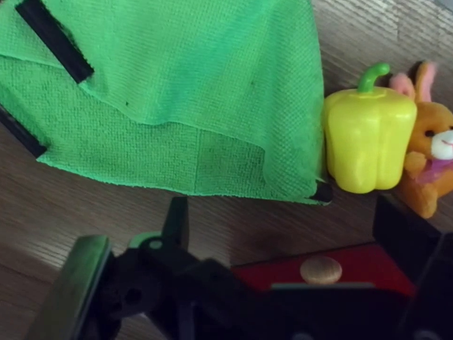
**The arm sets a ruler down so it separates the turned wooden knob from the orange plush bunny. Which side of the ruler is the turned wooden knob on in the image, left or right?**
Left

**Drawing a vertical line through the green-stemmed yellow bell pepper located at [368, 112], how many of the orange plush bunny and the green-stemmed yellow bell pepper located at [368, 112] lie strictly to its left in the picture: none or one?**
None

**If y increases upward from the bottom of the image, is the y of the green-stemmed yellow bell pepper located at [368, 112] minus the y of the turned wooden knob positive or negative?**
Positive

**To tow the turned wooden knob toward the nearer side edge of the picture, do you pull it right?**
Yes

